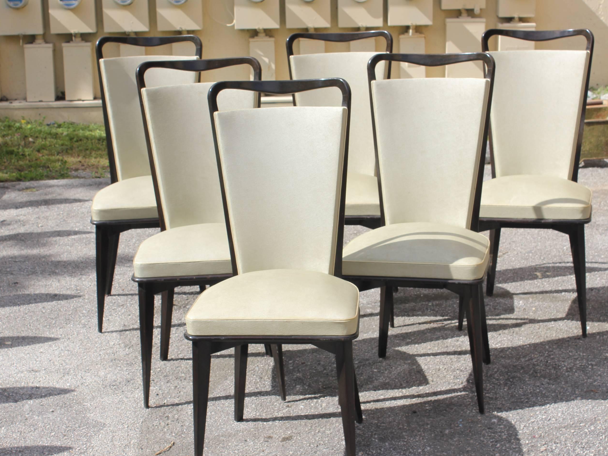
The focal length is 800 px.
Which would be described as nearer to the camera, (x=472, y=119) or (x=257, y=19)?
(x=472, y=119)

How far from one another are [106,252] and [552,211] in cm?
181

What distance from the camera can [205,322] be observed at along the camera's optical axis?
215 cm

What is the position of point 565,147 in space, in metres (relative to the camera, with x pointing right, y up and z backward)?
(1.14, 0.35, -3.46)

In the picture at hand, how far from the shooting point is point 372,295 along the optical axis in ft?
12.3

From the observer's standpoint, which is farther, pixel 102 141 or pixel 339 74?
pixel 102 141

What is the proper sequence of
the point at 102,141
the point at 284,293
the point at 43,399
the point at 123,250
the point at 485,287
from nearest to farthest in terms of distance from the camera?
the point at 284,293 < the point at 43,399 < the point at 485,287 < the point at 123,250 < the point at 102,141

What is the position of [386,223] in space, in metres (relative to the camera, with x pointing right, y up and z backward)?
(0.31, 0.02, -3.00)

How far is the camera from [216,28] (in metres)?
7.19

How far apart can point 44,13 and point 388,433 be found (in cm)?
591

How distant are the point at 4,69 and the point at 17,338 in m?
4.65

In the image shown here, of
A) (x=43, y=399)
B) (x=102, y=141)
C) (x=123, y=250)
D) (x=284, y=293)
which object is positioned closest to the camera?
(x=284, y=293)

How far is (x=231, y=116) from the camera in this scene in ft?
7.90

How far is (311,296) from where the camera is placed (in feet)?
7.21

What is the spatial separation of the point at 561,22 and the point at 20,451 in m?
6.20

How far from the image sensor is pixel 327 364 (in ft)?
9.80

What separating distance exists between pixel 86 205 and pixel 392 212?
286 cm

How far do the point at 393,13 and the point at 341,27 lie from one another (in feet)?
1.58

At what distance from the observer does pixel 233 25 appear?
7184 mm

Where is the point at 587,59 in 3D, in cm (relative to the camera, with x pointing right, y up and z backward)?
(121, 72, -339)

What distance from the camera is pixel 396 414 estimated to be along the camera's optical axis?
259 cm

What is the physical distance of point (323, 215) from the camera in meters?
2.45

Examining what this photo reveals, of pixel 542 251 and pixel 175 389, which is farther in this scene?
pixel 542 251
